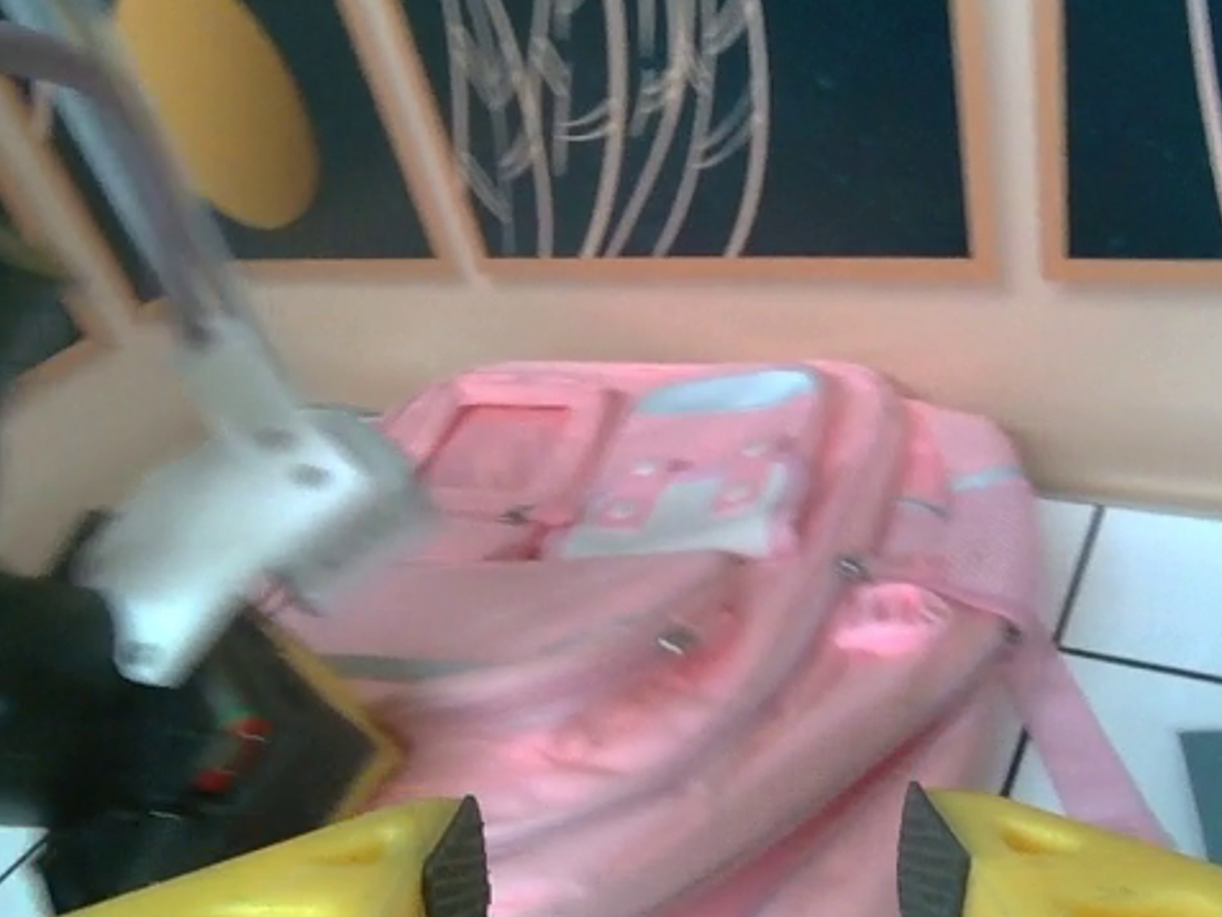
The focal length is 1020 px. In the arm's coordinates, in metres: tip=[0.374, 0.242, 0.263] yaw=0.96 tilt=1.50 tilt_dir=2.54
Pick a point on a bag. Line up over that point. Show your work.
Bag: pixel (703, 590)
Going straight down, the gripper lands: below the image
Gap right in the image ≈ -0.025 m
Gap up in the image ≈ 0.233 m
Image right, in the arm's axes = (cos(yaw), sin(yaw)) = (cos(0.96), sin(0.96)) = (0.574, 0.819)
Image up, in the arm's axes = (-sin(yaw), cos(yaw)) = (-0.819, 0.574)
Move = gap right * image right + gap up * image up = -0.025 * (0.574, 0.819) + 0.233 * (-0.819, 0.574) = (-0.205, 0.113) m
New position = tip + move = (0.374, 0.242) + (-0.205, 0.113) = (0.169, 0.355) m
Length of the move = sqrt((-0.205)^2 + 0.113^2) = 0.234 m
Already lined up (within 0.02 m)? 0.234 >= 0.02, so no
